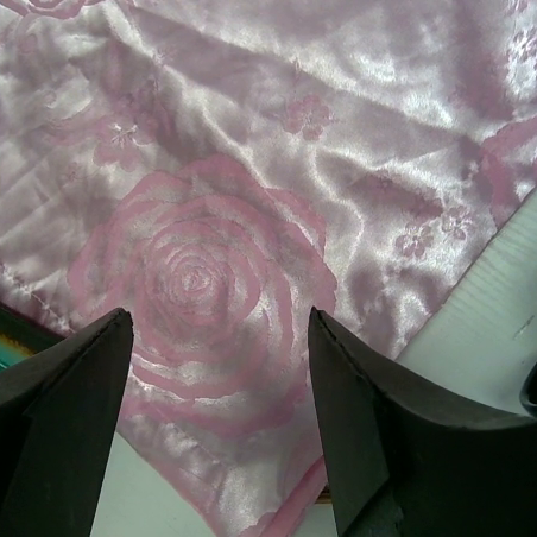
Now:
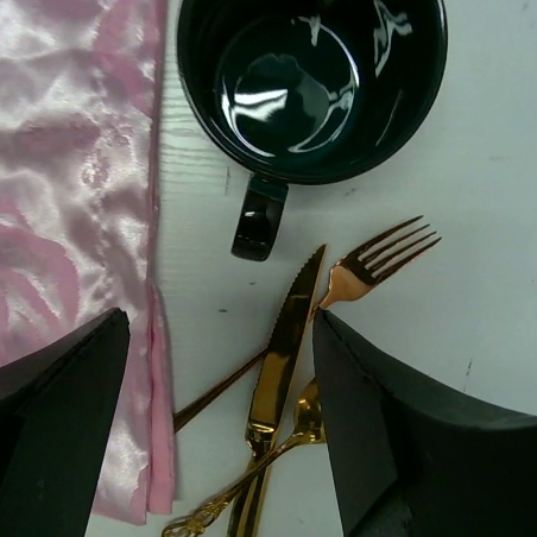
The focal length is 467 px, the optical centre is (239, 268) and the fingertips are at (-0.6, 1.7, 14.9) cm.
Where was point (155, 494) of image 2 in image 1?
out of view
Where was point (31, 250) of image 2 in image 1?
[310, 269]
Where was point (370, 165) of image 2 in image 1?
out of view
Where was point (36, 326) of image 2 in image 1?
[271, 331]
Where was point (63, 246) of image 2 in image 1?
[338, 283]
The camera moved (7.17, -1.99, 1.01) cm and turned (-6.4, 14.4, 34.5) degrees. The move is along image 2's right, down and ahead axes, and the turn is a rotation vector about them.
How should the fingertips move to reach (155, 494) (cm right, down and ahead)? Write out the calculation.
Match in image 1: out of view, so can't triangulate
Depth by eye ≈ 26.0 cm
Right of the camera = (x − centre x) × depth / focal length = (155 − 239) × 26.0 / 467 = -4.7 cm
Down from the camera = (y − centre y) × depth / focal length = (494 − 268) × 26.0 / 467 = 12.6 cm
From the fingertips = (right, down, depth) − fingertips = (-4.7, 12.6, 26.0) − (-0.6, 1.7, 14.9) = (-4.1, 10.9, 11.1) cm
Between the fingers? no
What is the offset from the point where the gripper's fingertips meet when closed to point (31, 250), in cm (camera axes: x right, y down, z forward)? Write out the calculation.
Match in image 1: (310, 269)
Lens distortion: small
Corrected for the turn = (310, 269) rotated by (6.4, -14.4, -34.5) degrees = (171, 213)
Shift in x = 171 − 31 = 140 px
Pixels from centre = 171 − 239 = -68 px
Depth = (focal length × move right − pixels from centre × move ahead) / shift = (467 × 7.17 − (-68) × 1.01) / 140 = (3348.39 − (-68.68)) / 140 = 3417.07 / 140 = 24.4 cm
Right of the camera = (x − centre x) × depth / focal length = (31 − 239) × 24.4 / 467 = -10.9 cm
Down from the camera = (y − centre y) × depth / focal length = (250 − 268) × 24.4 / 467 = -0.9 cm
From the fingertips = (right, down, depth) − fingertips = (-10.9, -0.9, 24.4) − (-0.6, 1.7, 14.9) = (-10.3, -2.6, 9.5) cm
Between the fingers? no
